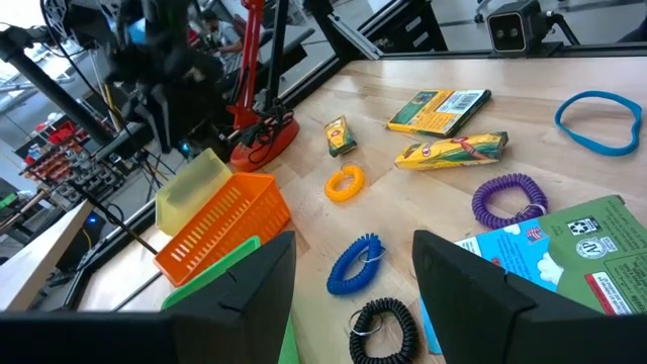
If x were measured leftward from the right edge, which of the purple coil at pixel x=516, y=180 and the image centre would have the higher x, the object or the centre?
the centre
Where should a robot be, right or left of the purple coil at pixel x=516, y=180, to push it away from the side edge of the picture it's nearest?
right
